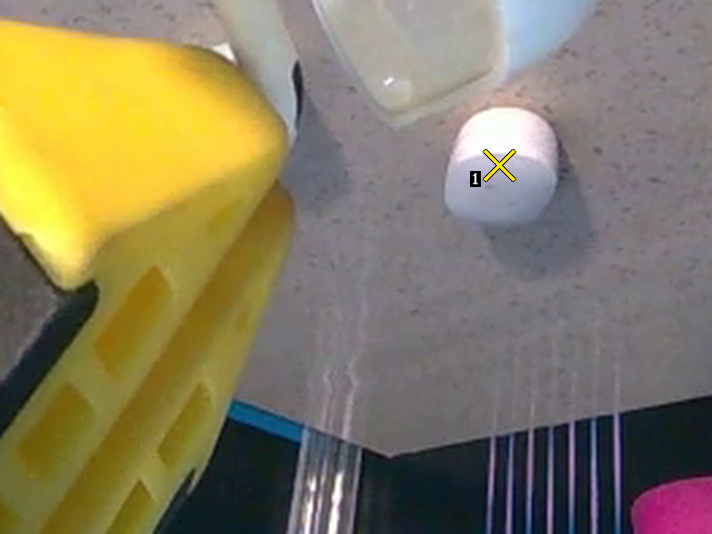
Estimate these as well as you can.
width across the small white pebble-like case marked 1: 4.1 cm
